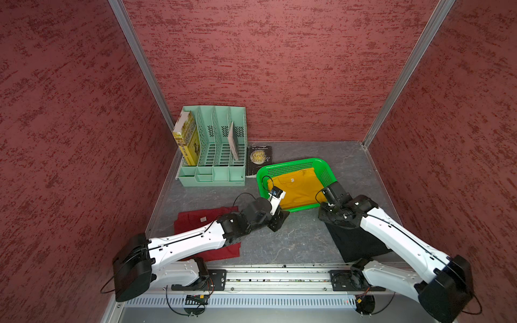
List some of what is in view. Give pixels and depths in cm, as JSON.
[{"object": "thin grey book", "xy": [232, 137], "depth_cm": 99.7}, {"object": "mint green desk organizer", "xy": [221, 131], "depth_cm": 115.3}, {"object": "yellow book", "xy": [185, 135], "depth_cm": 94.6}]
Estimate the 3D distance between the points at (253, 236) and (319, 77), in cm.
80.1
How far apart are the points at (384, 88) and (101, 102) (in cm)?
122.0
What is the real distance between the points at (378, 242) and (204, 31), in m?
0.96
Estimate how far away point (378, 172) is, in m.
1.15
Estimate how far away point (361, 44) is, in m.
0.83
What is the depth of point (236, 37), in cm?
80.2
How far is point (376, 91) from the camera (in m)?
1.01
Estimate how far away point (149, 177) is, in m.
0.94
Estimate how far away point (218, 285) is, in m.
0.74
